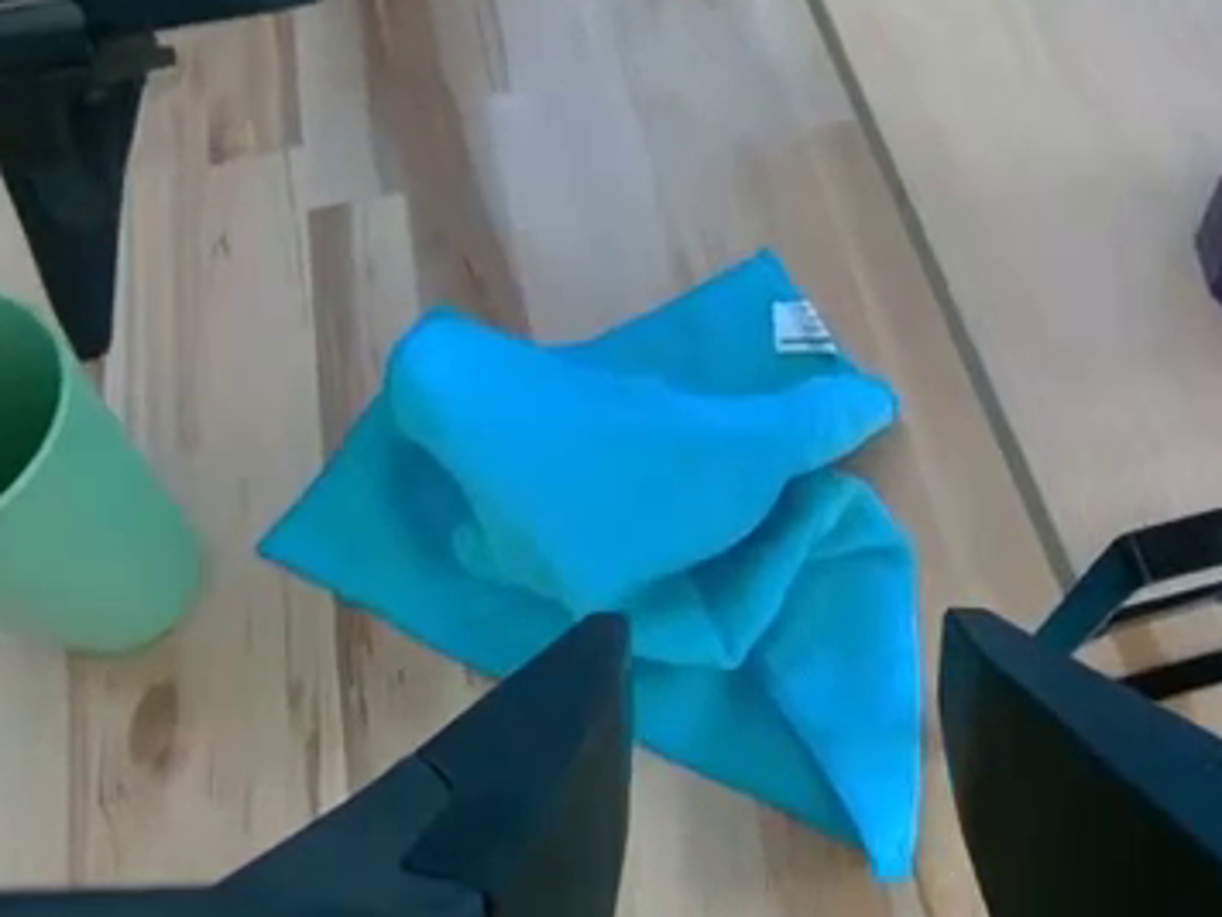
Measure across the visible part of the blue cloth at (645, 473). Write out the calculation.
True size ~ 20.5 cm
Edge pixels: (398, 346), (914, 612)
Size in pixels = sqrt((914 - 398)**2 + (612 - 346)**2) = 581 px
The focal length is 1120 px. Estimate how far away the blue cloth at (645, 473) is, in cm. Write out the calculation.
Distance from the camera = focal length * true size / size in pixels = 1120 * 20.5 / 581 = 39.5 cm
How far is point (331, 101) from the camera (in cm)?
53.1
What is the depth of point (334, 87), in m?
0.536
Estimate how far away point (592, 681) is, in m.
0.088
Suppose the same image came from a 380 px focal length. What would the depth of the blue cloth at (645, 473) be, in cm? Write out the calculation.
Distance from the camera = focal length * true size / size in pixels = 380 * 20.5 / 581 = 13.4 cm
